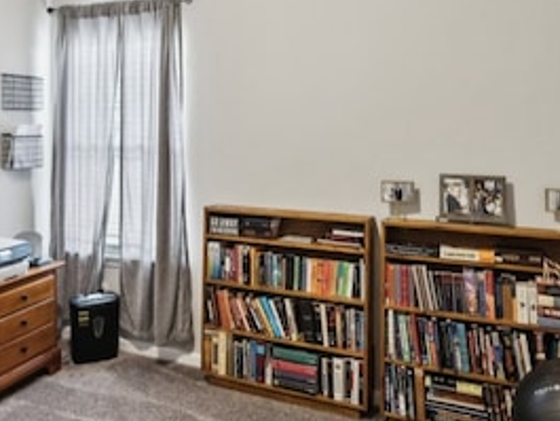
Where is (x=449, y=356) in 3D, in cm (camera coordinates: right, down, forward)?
(78, 68, 307)

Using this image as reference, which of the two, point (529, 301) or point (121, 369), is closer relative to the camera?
point (529, 301)

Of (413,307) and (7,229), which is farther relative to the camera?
(7,229)

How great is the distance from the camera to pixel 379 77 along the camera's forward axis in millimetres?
3258

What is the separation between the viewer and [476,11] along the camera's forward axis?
3.07 meters

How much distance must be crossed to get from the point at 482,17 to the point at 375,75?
59 centimetres

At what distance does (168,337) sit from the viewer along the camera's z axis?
3.73 meters

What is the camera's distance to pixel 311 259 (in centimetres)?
327

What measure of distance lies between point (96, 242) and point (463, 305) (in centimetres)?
224

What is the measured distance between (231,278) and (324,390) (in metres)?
0.76

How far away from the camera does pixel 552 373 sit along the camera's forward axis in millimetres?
2465

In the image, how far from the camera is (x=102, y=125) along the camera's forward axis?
372cm

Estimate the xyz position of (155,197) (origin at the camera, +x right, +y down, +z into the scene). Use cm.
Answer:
(-82, -9, 367)

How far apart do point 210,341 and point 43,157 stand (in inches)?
67.9

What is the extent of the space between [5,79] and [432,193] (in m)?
2.68

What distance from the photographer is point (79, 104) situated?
12.4 feet

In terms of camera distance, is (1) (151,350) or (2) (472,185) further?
(1) (151,350)

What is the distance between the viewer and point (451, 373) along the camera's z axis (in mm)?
3062

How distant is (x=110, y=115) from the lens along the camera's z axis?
369 cm

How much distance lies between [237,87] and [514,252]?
67.6 inches

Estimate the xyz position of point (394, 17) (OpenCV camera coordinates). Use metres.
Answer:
(0.60, -1.05, 3.19)
